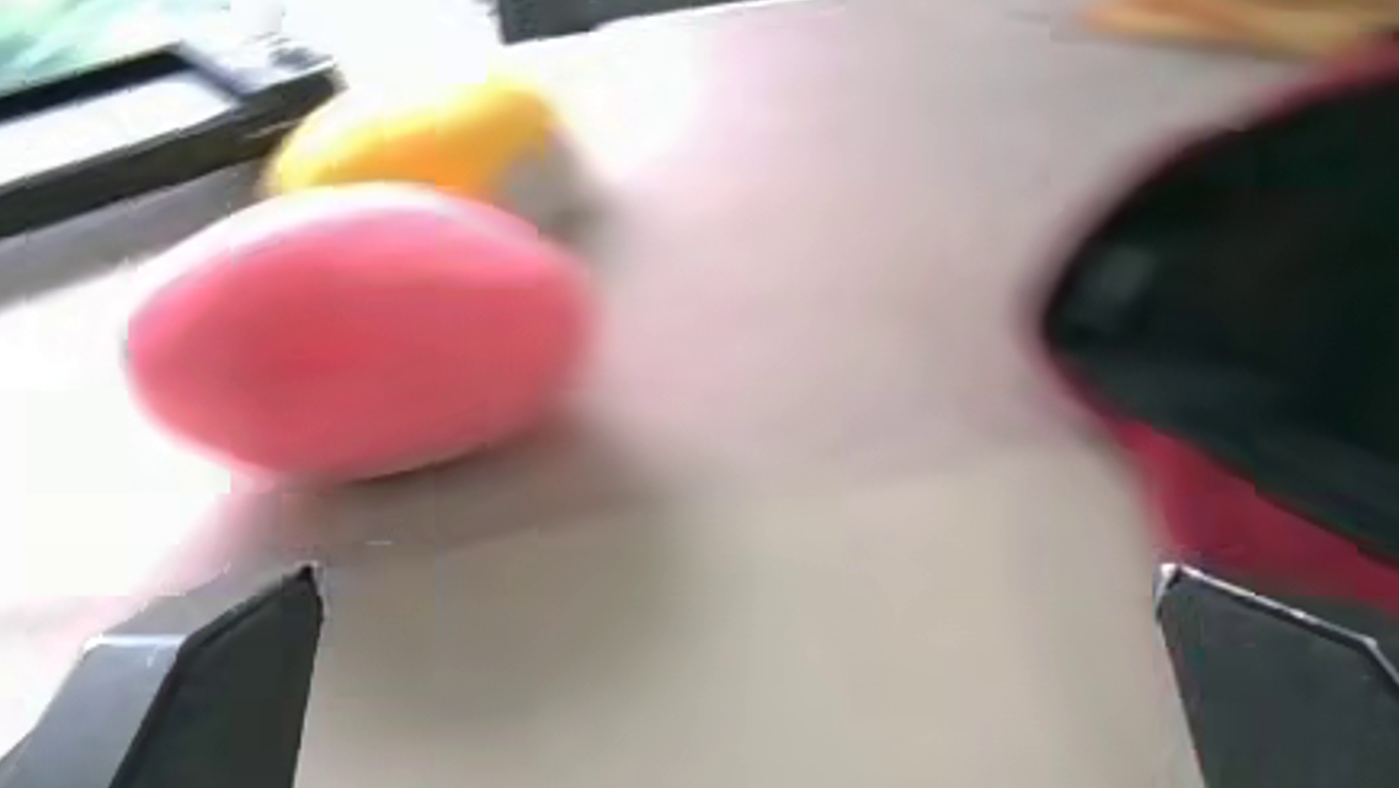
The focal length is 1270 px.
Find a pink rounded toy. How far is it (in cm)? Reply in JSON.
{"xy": [360, 331], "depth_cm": 24.5}
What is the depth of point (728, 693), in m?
0.219
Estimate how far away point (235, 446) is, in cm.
26.1
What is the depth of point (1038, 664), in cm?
21.0
